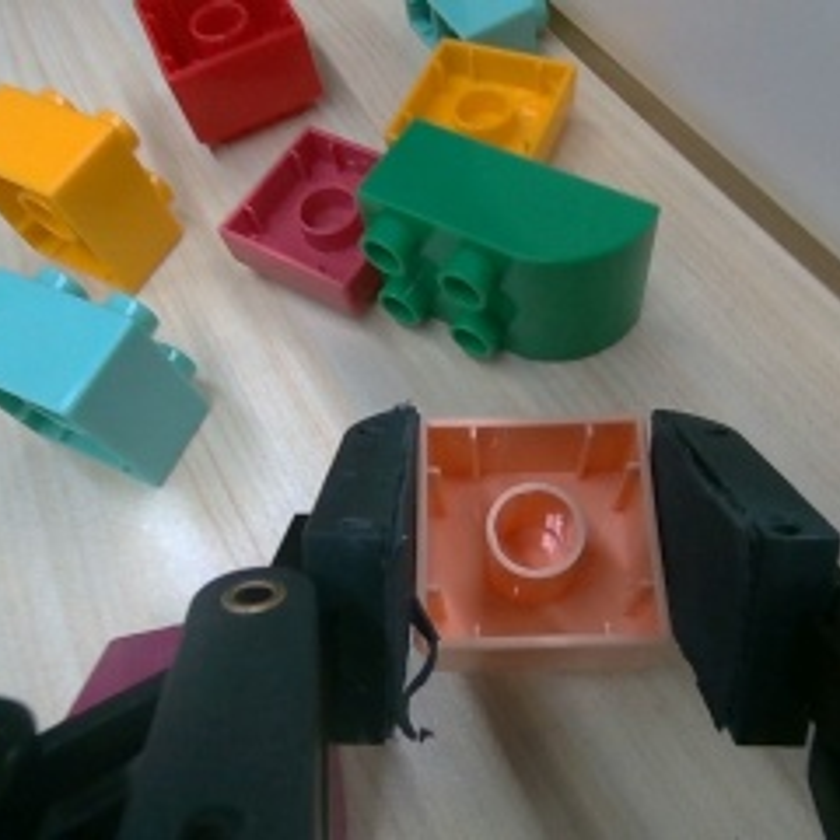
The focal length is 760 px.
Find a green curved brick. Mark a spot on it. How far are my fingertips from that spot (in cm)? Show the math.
Where the fingertips would meet: pixel (527, 463), depth ≈ 11.2 cm
Green curved brick: pixel (509, 246), depth ≈ 12.2 cm
Forward = object depth − fingertip depth = 12.2 − 11.2 = 1.0 cm
Right of the fingertips ≈ -0.2 cm
Down from the fingertips ≈ -3.4 cm
Distance = √(forward² + right² + down²) = √(1.0² + (-0.2)² + (-3.4)²) = 3.5 cm
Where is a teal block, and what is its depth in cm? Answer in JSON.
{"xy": [57, 355], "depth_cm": 12.0}
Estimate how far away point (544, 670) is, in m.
0.120
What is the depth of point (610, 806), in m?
0.113
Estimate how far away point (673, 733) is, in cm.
11.6
